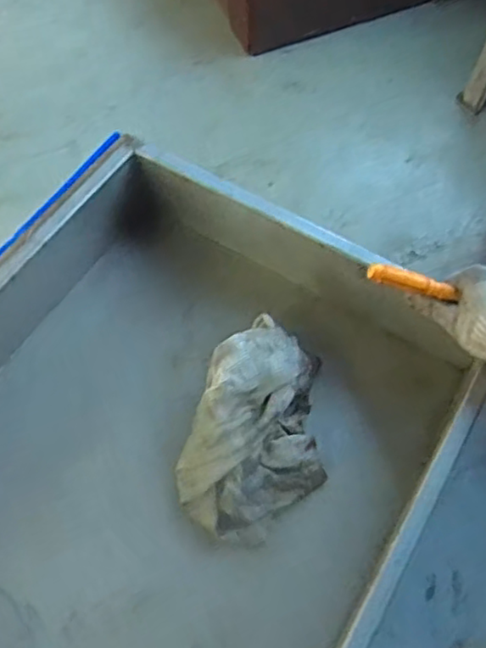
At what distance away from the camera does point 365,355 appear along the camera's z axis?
0.875 m

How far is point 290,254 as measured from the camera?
88.9 cm

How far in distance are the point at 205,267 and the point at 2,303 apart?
0.967ft

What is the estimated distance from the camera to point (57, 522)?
2.463 feet

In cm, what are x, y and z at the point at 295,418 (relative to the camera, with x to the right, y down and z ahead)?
(6.2, 10.9, 76.6)

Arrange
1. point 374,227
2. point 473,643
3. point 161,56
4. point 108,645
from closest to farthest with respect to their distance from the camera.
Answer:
point 108,645
point 473,643
point 374,227
point 161,56

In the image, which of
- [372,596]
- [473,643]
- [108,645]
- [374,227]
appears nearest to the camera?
[372,596]

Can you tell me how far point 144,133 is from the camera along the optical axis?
2.137 metres

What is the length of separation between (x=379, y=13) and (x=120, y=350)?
6.642ft

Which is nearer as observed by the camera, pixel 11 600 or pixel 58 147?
pixel 11 600

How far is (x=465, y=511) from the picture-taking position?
1507 mm

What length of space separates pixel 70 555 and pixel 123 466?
10.5cm

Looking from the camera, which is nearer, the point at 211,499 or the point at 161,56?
the point at 211,499

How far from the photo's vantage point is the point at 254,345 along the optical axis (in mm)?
761

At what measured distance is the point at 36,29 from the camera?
2.482 meters

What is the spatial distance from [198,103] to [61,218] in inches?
61.61

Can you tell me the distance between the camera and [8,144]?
213.7 centimetres

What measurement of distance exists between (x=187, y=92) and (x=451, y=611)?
1784mm

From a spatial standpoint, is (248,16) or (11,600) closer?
(11,600)

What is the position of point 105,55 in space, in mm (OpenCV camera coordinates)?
(-494, -976, 2396)

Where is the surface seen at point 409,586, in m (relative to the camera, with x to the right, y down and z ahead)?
(0.375, 0.588, 1.471)

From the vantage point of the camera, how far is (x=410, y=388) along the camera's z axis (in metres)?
0.845

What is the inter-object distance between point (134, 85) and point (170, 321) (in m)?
1.686
